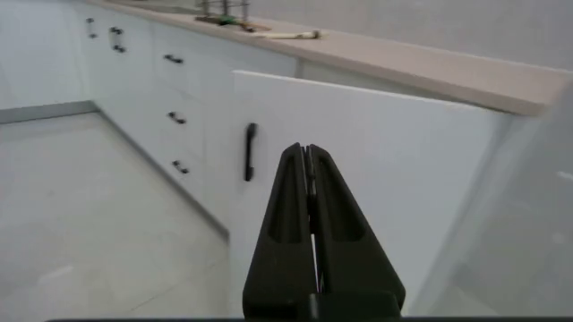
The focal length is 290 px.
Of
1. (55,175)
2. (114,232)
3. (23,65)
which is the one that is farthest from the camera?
(23,65)

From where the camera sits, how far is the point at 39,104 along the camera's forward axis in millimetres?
1931

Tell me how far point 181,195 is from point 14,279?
630mm

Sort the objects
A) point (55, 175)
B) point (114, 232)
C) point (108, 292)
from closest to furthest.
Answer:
point (108, 292), point (114, 232), point (55, 175)

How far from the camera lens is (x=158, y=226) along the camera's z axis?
1210 mm

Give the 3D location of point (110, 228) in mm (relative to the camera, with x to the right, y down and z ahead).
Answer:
(-710, 268, 1180)

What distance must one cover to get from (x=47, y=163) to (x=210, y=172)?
1095mm

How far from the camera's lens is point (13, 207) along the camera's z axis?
1254 millimetres

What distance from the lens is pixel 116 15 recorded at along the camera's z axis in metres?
1.423

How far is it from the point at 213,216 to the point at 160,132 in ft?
1.710

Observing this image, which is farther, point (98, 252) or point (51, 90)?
point (51, 90)

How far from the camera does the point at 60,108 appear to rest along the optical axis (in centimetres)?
201.6

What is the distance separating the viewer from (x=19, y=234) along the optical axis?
112.2 cm

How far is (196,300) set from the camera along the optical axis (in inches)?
36.83

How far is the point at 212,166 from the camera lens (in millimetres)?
1104

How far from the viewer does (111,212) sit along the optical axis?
1.266m

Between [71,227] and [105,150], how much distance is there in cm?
67.8

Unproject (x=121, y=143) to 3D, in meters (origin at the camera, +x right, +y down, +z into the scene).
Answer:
(-1.026, -0.116, 1.817)

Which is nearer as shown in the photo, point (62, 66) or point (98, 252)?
point (98, 252)

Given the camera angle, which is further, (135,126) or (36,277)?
(135,126)

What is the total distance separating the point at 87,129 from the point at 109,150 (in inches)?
15.57

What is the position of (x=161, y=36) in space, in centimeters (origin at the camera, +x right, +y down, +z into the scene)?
(-49.4, -49.9, 115.5)

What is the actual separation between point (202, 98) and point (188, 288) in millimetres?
648
